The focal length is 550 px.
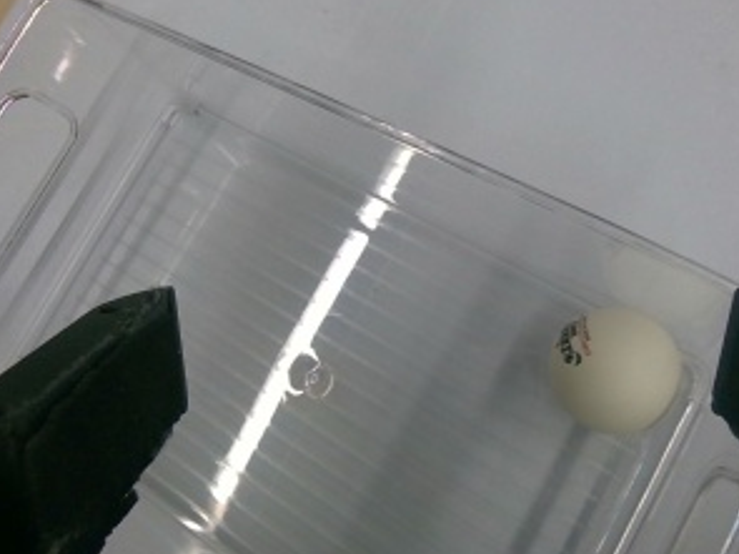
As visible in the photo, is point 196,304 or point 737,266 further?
point 196,304

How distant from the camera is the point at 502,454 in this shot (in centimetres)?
20.0

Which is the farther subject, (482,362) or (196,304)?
(196,304)

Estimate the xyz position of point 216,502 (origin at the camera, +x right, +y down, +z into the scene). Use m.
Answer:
(-0.061, 0.091, 0.223)

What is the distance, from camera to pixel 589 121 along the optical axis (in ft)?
0.70

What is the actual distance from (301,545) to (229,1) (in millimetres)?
247

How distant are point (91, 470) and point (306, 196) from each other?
17.9cm

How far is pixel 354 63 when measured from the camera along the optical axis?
0.24 m

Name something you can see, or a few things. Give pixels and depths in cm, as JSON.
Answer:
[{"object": "white ball", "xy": [614, 367], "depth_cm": 15.7}]

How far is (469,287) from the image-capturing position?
0.699 ft

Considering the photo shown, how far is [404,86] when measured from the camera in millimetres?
236

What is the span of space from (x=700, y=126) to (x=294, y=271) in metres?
0.17

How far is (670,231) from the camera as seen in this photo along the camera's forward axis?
200 mm

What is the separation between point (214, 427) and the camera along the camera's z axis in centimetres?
22.9

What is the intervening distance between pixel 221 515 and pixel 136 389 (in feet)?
0.55

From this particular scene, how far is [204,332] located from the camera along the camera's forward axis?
9.37 inches

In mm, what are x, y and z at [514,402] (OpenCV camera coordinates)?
(55, 47, 202)

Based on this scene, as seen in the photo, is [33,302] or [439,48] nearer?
[439,48]
